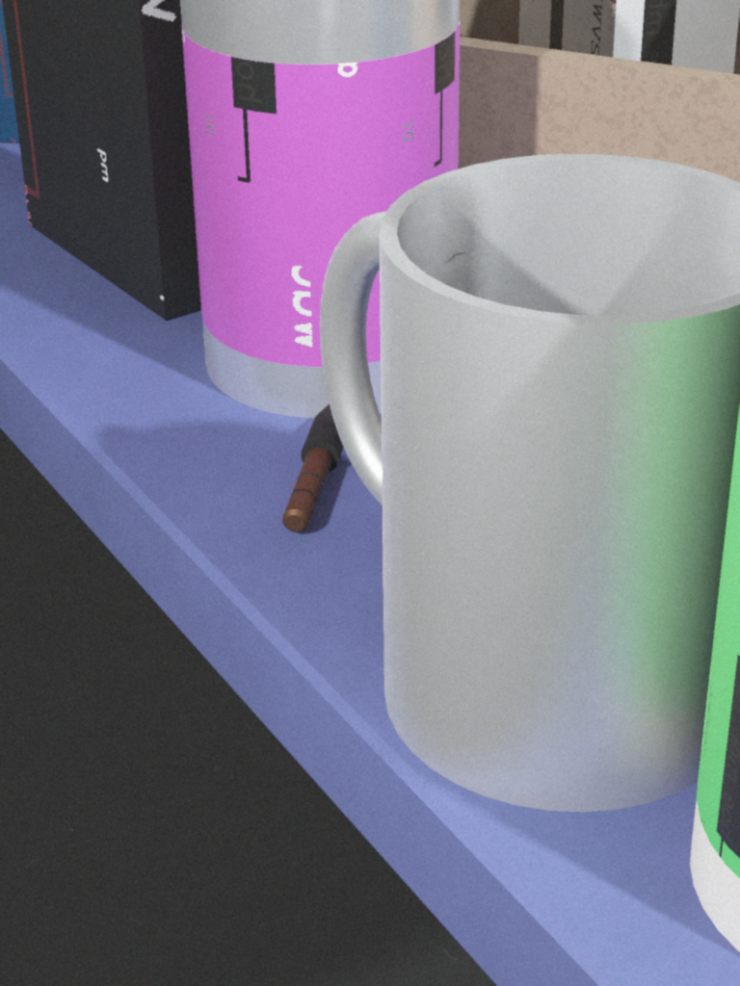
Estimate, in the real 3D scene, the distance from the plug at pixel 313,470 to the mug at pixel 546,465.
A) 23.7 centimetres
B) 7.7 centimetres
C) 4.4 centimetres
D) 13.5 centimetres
D

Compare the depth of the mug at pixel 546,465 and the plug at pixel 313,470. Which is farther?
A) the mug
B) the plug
B

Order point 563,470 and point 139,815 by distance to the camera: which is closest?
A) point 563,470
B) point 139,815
A

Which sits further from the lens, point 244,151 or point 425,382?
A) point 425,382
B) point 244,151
B

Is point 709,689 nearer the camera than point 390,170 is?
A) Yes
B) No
A

